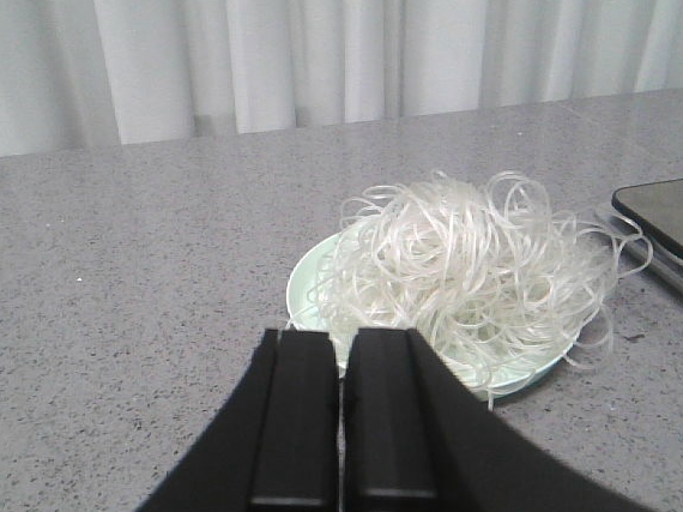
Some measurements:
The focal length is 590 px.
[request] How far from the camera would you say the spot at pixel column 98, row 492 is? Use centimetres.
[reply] The spot at pixel column 98, row 492 sits about 28.1 cm away.
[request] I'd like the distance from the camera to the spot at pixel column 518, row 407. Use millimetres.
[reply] 317 mm or so.
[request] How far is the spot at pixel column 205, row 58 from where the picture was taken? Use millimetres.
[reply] I'd say 674 mm.
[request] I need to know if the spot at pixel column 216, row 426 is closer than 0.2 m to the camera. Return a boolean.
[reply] true
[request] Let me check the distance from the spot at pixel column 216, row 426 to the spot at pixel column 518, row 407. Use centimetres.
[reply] About 26.5 cm, straight-line.
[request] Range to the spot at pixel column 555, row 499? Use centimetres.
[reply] Looks like 6.6 cm.
